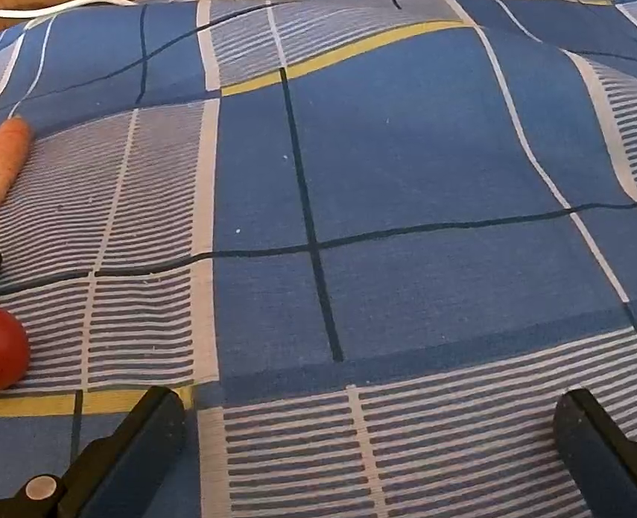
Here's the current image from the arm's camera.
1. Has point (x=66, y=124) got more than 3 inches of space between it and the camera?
yep
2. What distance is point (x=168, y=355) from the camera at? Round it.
0.13 meters
